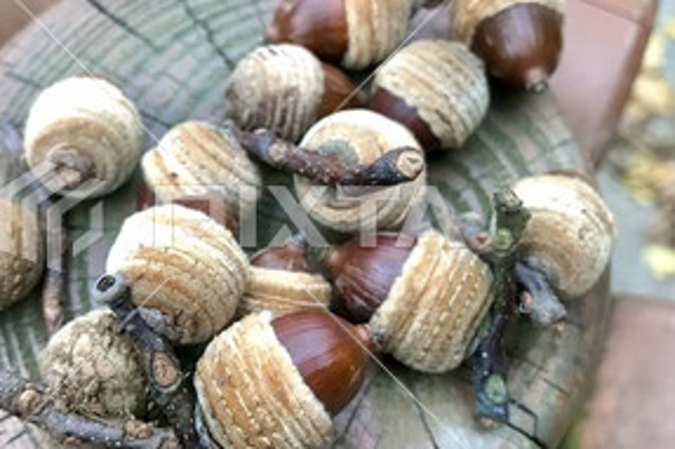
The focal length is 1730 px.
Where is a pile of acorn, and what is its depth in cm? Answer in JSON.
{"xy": [292, 287], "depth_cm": 21.9}
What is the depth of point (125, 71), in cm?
24.9
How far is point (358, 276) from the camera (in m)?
0.216
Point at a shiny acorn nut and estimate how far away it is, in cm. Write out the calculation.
Position in the image: (278, 384)
Endpoints: (212, 436), (363, 327)
Size in pixels = sqrt((363 - 212)^2 + (436 - 327)^2) = 186 px
True size: about 2.2 cm
Distance = focal length * true size / size in pixels = 1730 * 2.2 / 186 = 20.5 cm
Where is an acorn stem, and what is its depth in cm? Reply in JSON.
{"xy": [172, 412], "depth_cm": 20.4}
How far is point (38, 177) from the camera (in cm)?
23.1
